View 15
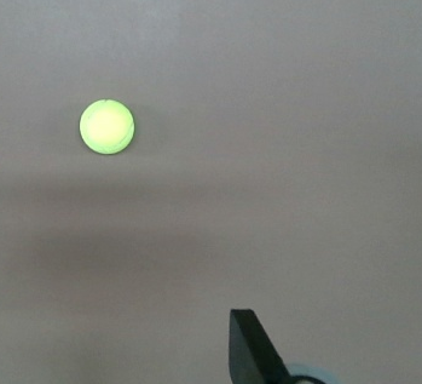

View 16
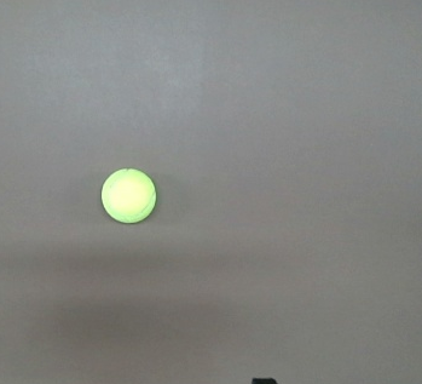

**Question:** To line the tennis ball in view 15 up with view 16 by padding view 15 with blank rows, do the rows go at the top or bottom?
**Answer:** top

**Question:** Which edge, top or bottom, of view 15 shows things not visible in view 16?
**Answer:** bottom

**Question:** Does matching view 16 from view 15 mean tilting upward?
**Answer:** yes

